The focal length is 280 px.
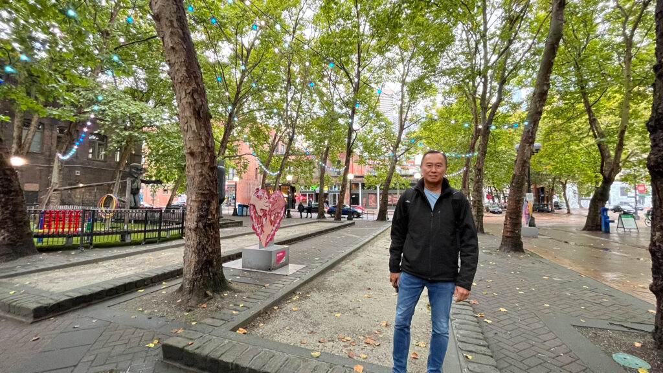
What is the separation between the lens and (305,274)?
5.65 meters

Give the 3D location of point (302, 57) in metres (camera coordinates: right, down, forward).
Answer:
(-1.64, -7.37, 15.76)

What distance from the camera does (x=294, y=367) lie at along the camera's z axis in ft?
7.51

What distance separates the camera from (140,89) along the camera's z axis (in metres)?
16.4

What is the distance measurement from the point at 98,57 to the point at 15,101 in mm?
2277

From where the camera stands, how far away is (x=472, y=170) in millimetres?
29891

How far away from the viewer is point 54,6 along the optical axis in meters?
5.36

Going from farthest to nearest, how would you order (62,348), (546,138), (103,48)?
(546,138)
(103,48)
(62,348)

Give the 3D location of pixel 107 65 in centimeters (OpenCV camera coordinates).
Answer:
(-602, -326, 741)

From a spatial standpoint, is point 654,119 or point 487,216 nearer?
point 654,119

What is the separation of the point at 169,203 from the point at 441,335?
21433 millimetres

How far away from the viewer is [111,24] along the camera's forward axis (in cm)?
1062

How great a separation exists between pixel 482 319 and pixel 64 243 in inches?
401

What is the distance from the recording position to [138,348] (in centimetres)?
290

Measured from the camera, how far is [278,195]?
638 cm

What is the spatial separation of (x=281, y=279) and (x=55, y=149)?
70.3 feet

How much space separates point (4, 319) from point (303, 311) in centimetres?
386

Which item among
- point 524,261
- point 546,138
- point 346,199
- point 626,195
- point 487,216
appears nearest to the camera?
point 524,261

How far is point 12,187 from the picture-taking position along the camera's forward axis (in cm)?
609

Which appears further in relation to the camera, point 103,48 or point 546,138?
point 546,138

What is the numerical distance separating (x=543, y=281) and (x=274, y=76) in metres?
15.8

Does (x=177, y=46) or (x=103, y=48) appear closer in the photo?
(x=177, y=46)

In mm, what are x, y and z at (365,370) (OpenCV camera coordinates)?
(288, 1561, 2340)
